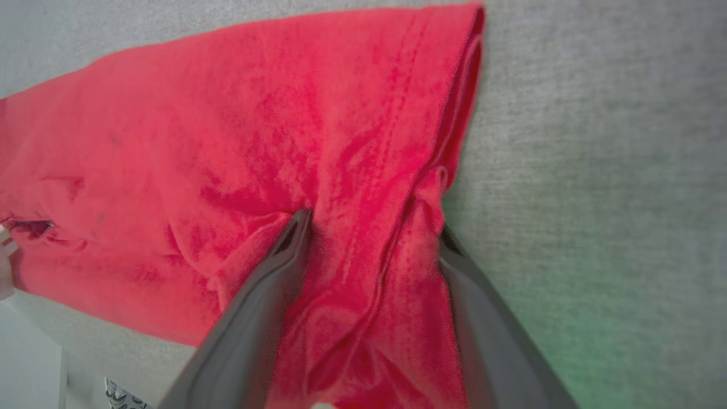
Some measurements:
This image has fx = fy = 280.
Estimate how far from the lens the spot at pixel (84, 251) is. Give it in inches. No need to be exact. Approximately 7 inches.
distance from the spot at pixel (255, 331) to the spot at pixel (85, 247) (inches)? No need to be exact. Approximately 7 inches.
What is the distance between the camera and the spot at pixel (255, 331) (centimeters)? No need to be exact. Approximately 6 centimeters.
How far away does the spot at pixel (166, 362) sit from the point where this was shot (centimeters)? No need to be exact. Approximately 15 centimeters.
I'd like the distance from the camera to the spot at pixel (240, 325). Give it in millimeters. Approximately 64 millimeters.
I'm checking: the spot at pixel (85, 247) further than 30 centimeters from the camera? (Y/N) N.
